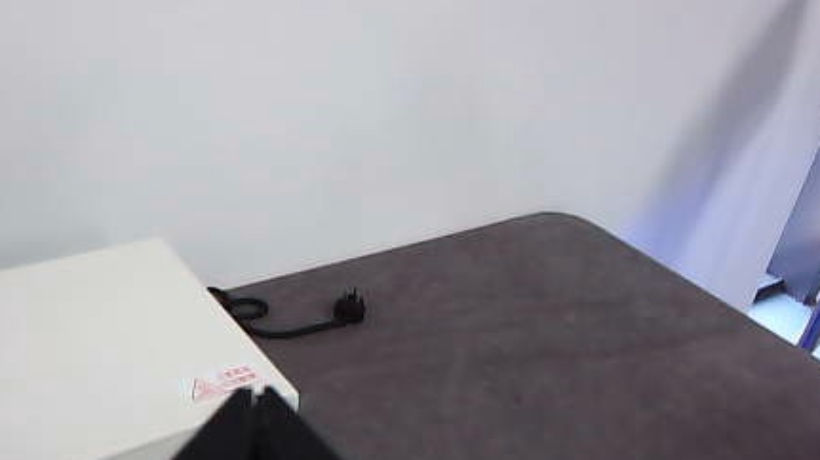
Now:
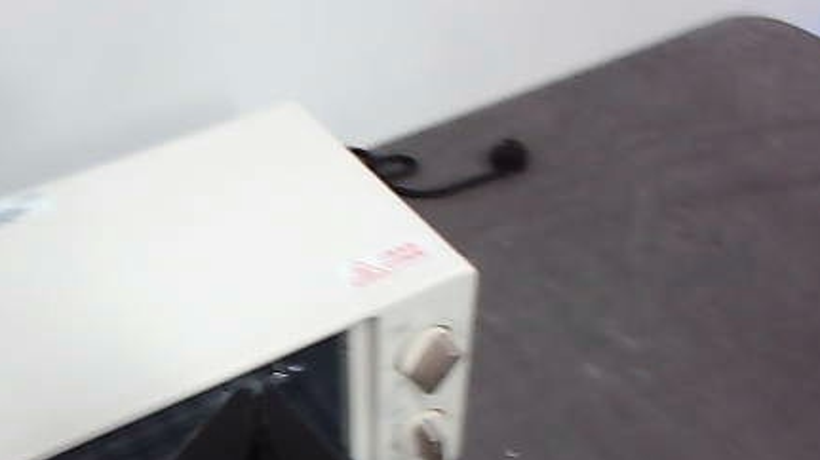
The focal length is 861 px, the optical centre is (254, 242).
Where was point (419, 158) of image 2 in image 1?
[270, 303]
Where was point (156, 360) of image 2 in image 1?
[4, 453]
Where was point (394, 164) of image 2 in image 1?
[247, 306]
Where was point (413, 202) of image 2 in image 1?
[259, 338]
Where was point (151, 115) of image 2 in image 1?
[26, 238]
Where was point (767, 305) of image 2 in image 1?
[554, 457]
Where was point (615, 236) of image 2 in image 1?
[433, 387]
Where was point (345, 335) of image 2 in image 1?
hidden
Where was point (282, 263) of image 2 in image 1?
[130, 376]
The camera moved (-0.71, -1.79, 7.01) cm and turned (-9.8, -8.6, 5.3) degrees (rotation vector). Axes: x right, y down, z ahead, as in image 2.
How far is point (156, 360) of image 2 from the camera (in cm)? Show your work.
Match in image 1: (4, 453)
Lens distortion: small
Corrected for the turn = (4, 453) rotated by (9.8, 8.6, -5.3) degrees = (157, 313)
Shift in y = 313 - 360 = -47 px
Pixels from centre = 313 - 242 = 71 px
Depth = (focal length * move down - pixels from centre * move ahead) / shift = (861 * (-1.79) - 71 * 7.01) / (-47) = (-1541.19 - 497.71) / (-47) = -2038.9 / (-47) = 43.4 cm
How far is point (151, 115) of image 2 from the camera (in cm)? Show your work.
Match in image 1: (26, 238)
Lens distortion: small
Corrected for the turn = (26, 238) rotated by (9.8, 8.6, -5.3) degrees = (152, 106)
Shift in y = 106 - 115 = -9 px, too small to triangulate
Depth by eye ≈ 77.8 cm
